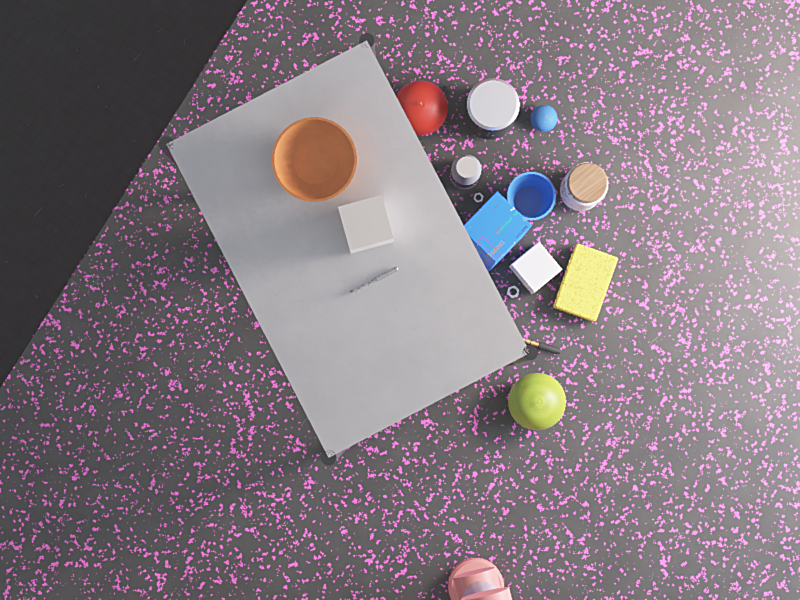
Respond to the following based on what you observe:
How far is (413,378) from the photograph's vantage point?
2252 mm

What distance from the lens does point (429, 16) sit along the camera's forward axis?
9.446 ft

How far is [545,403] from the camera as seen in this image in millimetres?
2778

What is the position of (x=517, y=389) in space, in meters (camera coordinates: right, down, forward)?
(0.167, 0.127, 2.792)

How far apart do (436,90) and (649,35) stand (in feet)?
1.089

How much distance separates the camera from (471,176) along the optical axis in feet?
9.092

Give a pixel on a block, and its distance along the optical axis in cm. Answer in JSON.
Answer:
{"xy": [366, 224], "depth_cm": 220.9}

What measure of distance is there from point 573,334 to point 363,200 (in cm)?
72.9

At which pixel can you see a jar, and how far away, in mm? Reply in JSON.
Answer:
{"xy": [583, 186], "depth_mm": 2756}

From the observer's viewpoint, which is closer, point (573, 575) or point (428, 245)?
point (428, 245)

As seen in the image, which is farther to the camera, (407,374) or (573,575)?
(573,575)

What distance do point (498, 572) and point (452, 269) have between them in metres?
0.700

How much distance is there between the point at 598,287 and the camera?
282.5 centimetres

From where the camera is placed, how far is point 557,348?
9.342ft

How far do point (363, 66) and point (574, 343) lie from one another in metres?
0.738

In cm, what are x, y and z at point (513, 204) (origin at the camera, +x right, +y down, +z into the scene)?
(16.5, -13.9, 284.9)

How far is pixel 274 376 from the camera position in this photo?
9.364 feet

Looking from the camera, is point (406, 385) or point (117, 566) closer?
point (406, 385)

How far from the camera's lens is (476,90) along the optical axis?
108.79 inches
